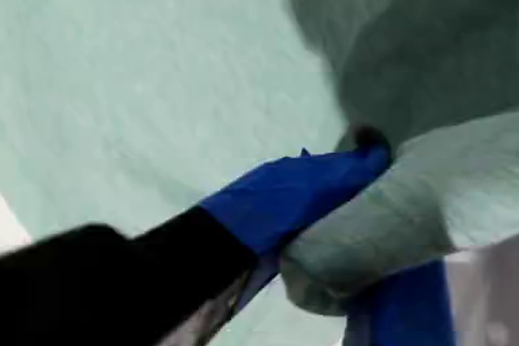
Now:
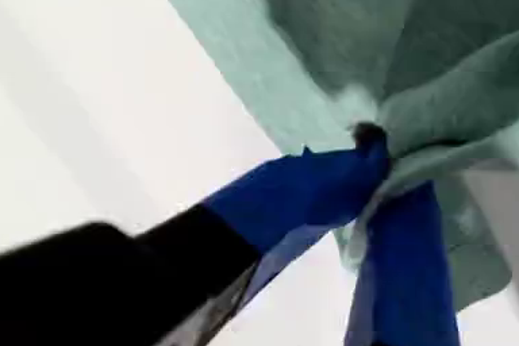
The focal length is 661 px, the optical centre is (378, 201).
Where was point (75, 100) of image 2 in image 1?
out of view
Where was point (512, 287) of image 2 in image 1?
hidden
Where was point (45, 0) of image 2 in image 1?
out of view
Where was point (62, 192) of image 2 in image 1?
out of view
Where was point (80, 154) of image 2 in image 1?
out of view
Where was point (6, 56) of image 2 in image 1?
out of view
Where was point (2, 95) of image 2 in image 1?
out of view
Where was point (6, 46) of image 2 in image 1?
out of view
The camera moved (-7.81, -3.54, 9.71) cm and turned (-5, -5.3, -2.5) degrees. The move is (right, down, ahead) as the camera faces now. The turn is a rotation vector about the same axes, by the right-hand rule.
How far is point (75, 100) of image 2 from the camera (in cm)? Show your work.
In image 1: out of view, so can't triangulate
Depth by eye ≈ 24.1 cm
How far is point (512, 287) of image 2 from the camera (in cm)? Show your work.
In image 1: hidden, so can't triangulate
Depth by eye ≈ 20.9 cm
